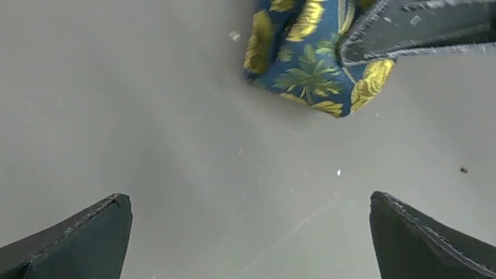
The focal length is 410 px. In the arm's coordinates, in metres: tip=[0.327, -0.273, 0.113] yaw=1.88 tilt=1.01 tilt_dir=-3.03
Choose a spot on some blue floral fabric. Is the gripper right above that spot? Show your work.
Blue floral fabric: at (309, 4)
Going straight down, the gripper lands at: (203, 201)
Gap right in the picture ≈ 0.036 m
Gap up in the picture ≈ 0.089 m
Picture right, in the arm's axes = (cos(yaw), sin(yaw)) = (cos(1.88), sin(1.88)) = (-0.304, 0.953)
Picture up, in the arm's axes = (-sin(yaw), cos(yaw)) = (-0.953, -0.304)
Move = gap right × picture right + gap up × picture up = 0.036 × (-0.304, 0.953) + 0.089 × (-0.953, -0.304) = (-0.096, 0.007) m
Target = tip + move = (0.327, -0.273) + (-0.096, 0.007) = (0.231, -0.266) m
Distance to move = √((-0.096)² + 0.007²) = 0.096 m
Lined up (within 0.02 m)? 0.096 ≥ 0.02, so no
